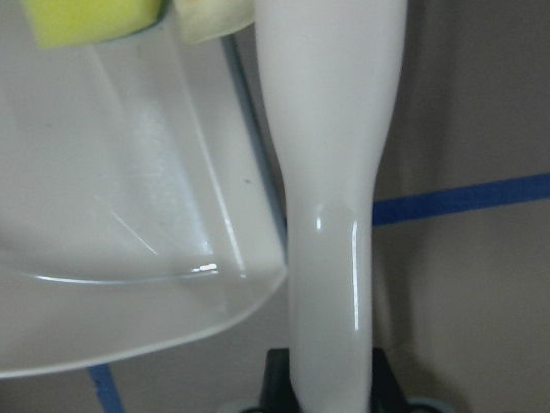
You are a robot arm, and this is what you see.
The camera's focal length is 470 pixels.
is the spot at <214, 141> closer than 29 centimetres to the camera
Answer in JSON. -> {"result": true}
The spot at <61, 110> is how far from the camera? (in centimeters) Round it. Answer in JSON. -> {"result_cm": 18}
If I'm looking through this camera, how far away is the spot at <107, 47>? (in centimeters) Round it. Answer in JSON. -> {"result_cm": 17}
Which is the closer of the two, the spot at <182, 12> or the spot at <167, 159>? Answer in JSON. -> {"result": "spot at <182, 12>"}
